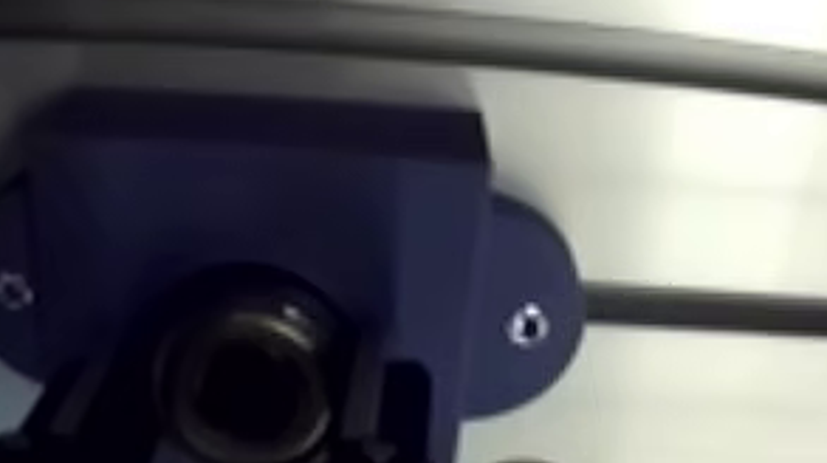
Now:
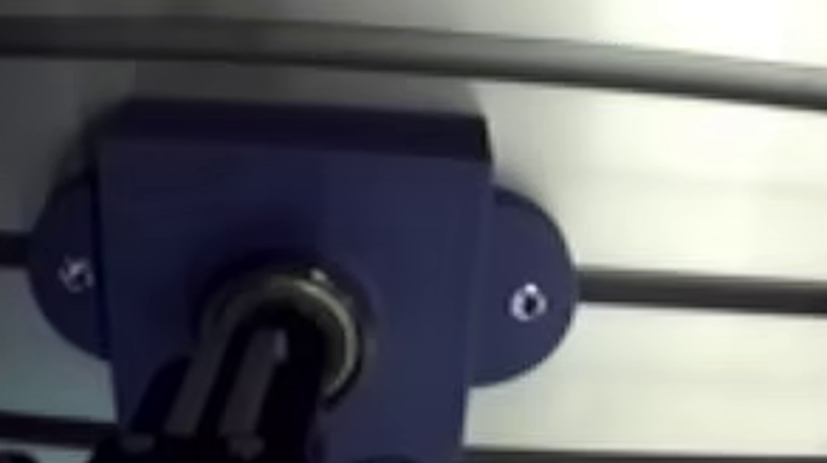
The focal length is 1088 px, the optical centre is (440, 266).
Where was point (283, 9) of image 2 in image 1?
out of view
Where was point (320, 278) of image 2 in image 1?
[288, 296]
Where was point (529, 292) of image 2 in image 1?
[529, 314]
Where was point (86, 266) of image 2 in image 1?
[22, 281]
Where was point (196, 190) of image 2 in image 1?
[147, 196]
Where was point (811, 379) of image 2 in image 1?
out of view
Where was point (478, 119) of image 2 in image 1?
[474, 115]
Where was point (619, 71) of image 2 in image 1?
[641, 60]
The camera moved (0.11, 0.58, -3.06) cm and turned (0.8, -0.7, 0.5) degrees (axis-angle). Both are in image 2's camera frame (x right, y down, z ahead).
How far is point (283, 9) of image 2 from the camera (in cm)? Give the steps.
Match in image 1: out of view, so can't triangulate
Depth by eye ≈ 20.9 cm
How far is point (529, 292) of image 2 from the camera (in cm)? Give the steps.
Match in image 1: (529, 314)
Lens distortion: small
Corrected for the turn = (529, 314) rotated by (-0.8, 0.7, -0.5) degrees = (543, 328)
Shift in y = 328 - 292 = 36 px
Pixels from centre = 328 - 266 = 62 px
Depth = (focal length · move down - pixels from centre · move ahead) / shift = (1088 · 0.58 - 62 · (-3.06)) / 36 = (631.04 - (-189.72)) / 36 = 820.76 / 36 = 22.8 cm
